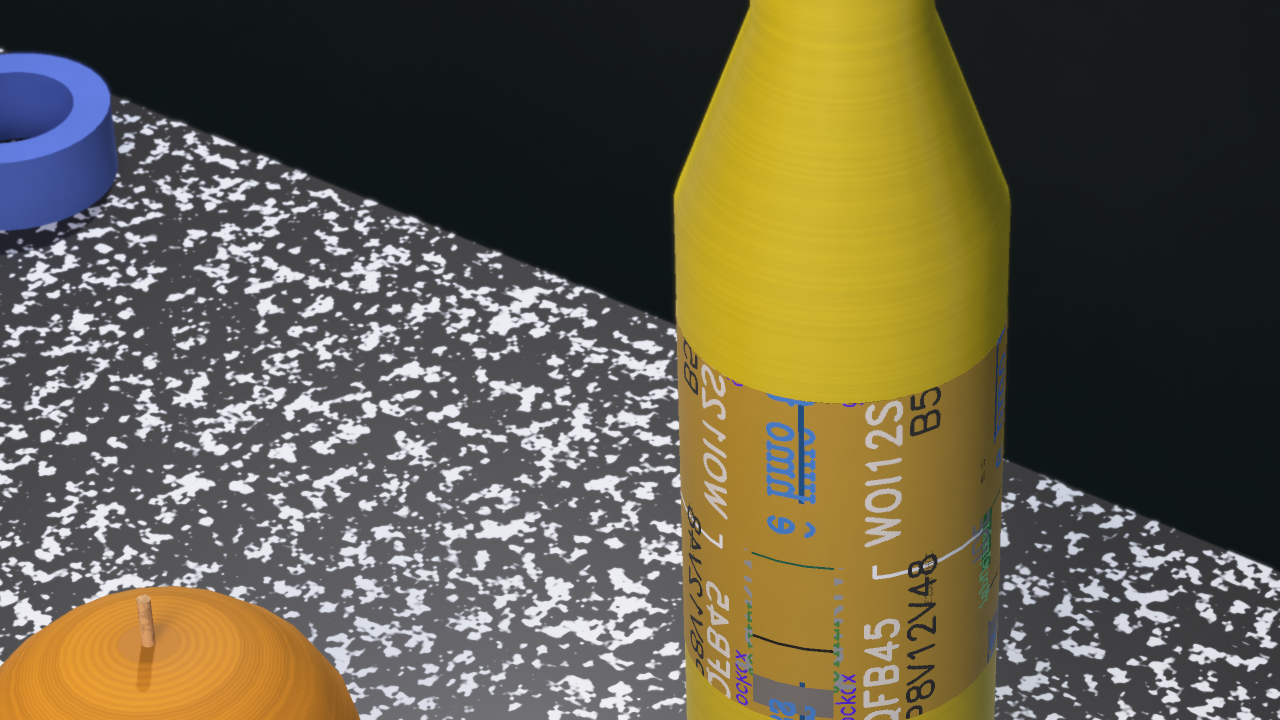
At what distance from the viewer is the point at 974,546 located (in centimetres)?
76.6

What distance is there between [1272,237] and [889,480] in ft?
1.705

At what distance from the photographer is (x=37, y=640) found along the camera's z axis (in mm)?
764

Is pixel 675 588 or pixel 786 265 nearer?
pixel 786 265

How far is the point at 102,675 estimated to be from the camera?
29.45 inches

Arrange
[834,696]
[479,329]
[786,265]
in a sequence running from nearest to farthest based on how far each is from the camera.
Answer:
[786,265] < [834,696] < [479,329]

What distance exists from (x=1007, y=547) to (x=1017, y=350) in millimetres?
449

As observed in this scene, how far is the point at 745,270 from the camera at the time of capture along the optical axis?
2.374 ft

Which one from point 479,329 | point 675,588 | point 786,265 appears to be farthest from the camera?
point 479,329

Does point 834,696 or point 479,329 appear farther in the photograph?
point 479,329

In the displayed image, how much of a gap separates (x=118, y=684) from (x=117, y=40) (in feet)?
2.668

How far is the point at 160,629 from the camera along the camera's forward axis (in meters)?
0.756

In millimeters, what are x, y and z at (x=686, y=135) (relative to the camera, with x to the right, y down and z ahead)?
(15, -74, 1373)

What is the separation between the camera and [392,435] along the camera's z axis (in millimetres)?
921

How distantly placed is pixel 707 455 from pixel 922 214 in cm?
6.7

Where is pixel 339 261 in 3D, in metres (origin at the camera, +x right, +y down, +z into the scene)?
(-0.070, -0.023, 0.977)

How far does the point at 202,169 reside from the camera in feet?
3.315

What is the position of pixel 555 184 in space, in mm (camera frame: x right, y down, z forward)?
(-29, -60, 1424)

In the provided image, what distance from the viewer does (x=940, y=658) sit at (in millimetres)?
774

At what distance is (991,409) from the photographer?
2.471 ft

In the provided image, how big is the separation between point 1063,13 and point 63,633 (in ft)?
1.835

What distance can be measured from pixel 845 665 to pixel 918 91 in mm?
116
